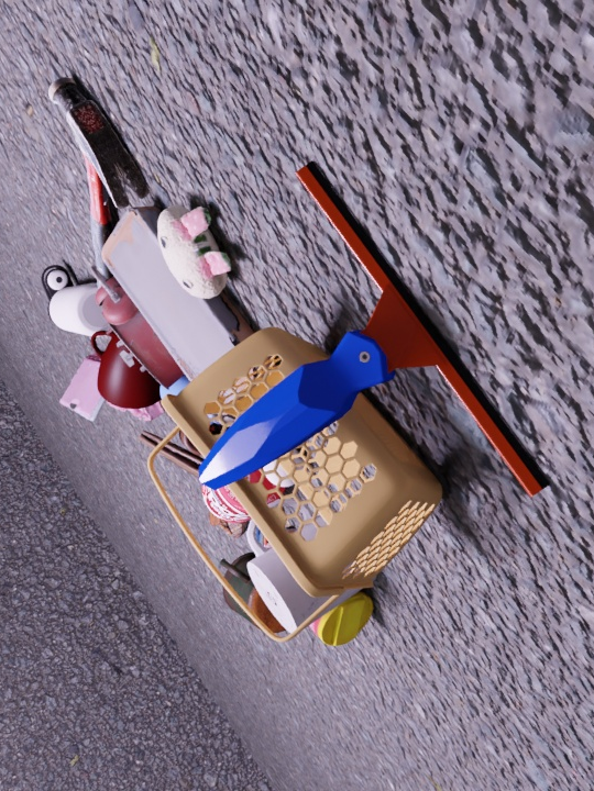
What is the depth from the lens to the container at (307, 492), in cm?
74.5
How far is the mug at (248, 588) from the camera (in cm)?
126.9
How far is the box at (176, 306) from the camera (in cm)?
98.0
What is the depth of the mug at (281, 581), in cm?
99.6
